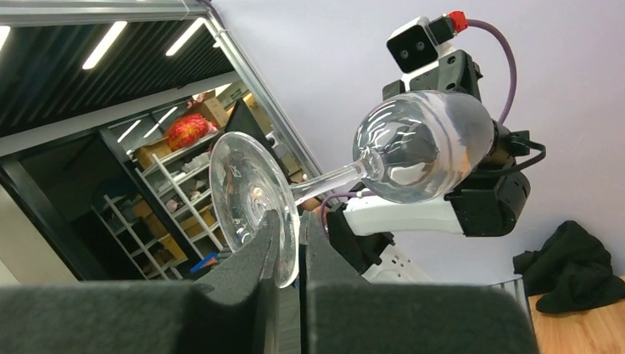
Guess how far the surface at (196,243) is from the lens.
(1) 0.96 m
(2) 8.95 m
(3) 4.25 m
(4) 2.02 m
3
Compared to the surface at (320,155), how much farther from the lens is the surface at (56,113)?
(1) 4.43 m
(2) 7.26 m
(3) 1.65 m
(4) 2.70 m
4
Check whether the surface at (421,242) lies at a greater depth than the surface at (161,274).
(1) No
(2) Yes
1
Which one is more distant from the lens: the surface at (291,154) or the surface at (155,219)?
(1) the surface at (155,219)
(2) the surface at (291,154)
1
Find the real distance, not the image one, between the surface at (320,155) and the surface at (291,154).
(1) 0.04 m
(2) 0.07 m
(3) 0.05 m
2
